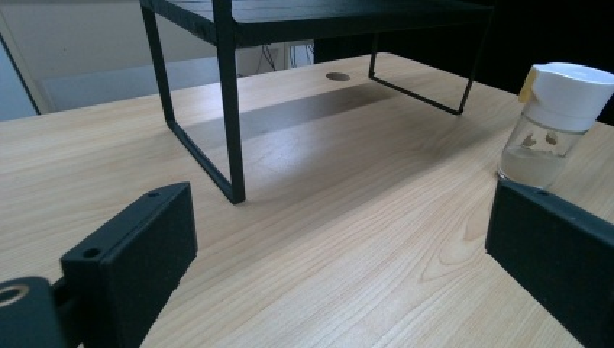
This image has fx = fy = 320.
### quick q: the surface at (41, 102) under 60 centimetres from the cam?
no

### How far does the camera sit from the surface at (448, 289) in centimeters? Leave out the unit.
26.2

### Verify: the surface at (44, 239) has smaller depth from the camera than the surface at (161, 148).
yes

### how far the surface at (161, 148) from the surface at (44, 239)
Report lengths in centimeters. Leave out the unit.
17.0

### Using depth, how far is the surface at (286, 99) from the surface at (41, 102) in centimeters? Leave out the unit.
141.8

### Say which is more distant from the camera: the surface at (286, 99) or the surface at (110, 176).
surface at (286, 99)

